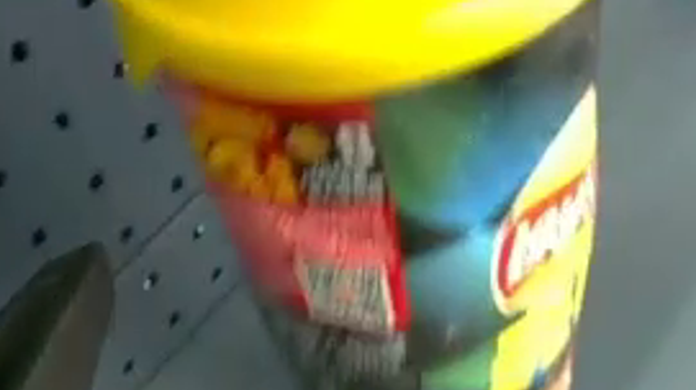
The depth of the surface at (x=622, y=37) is forty-one centimetres.
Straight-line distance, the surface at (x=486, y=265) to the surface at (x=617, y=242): twenty-one centimetres.
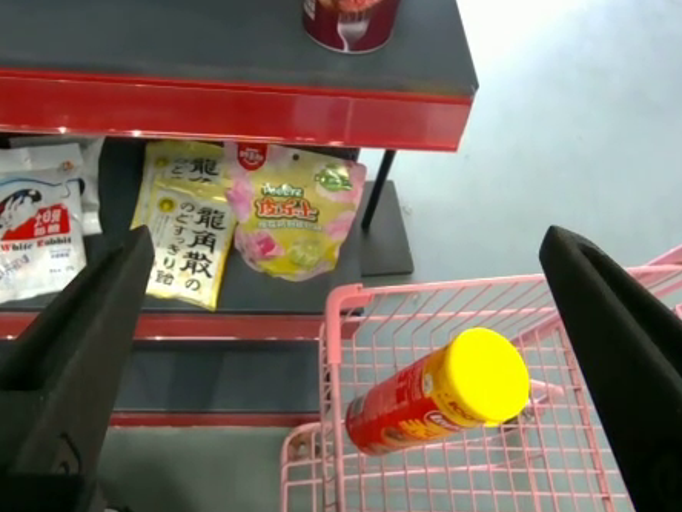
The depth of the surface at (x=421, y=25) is thirty-seven centimetres.
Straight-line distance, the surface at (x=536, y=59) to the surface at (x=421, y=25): one hundred eighty centimetres.
